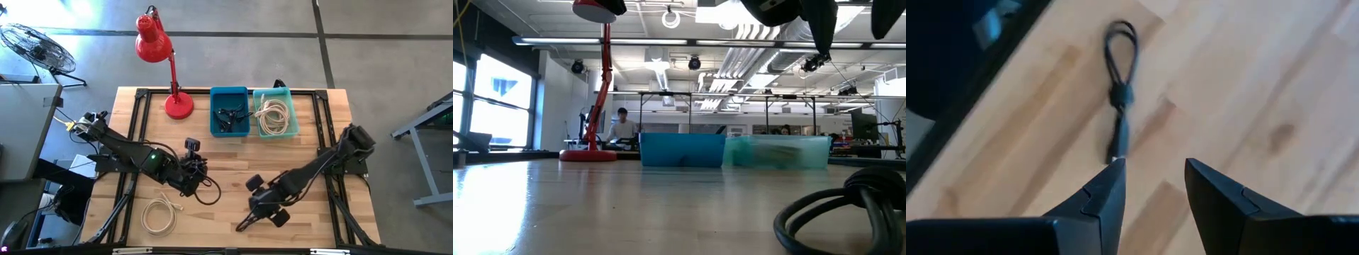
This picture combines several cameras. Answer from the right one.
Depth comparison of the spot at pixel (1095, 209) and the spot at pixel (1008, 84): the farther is the spot at pixel (1008, 84).
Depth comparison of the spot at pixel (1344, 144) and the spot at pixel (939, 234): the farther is the spot at pixel (1344, 144).
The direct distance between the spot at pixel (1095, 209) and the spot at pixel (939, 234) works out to 3.3 centimeters.
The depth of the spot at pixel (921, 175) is 20.4 centimeters.
